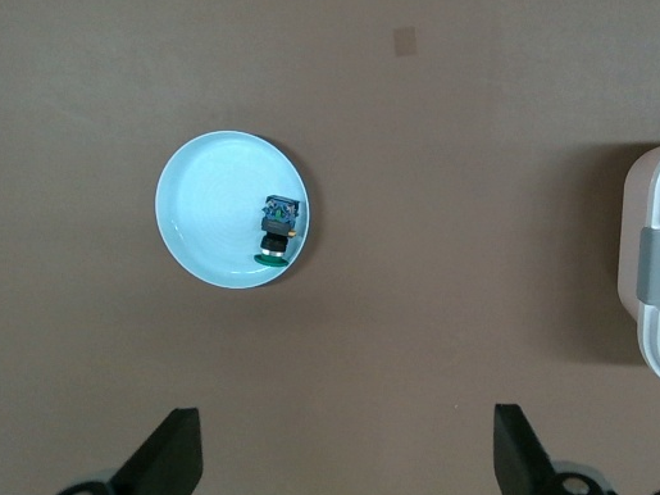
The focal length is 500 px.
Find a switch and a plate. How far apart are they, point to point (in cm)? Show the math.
Switch: pixel (276, 228), depth ~ 56.0 cm
Plate: pixel (205, 203), depth ~ 59.6 cm
Difference in the image plane ~ 9.8 cm
Depth difference = 59.6 - 56.0 = 3.6 cm
Distance = sqrt(difference in the image plane**2 + depth difference**2) = sqrt(9.8**2 + 3.6**2) = 10.4 cm
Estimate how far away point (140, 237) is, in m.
0.614
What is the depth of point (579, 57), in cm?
52.9
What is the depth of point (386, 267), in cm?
58.8
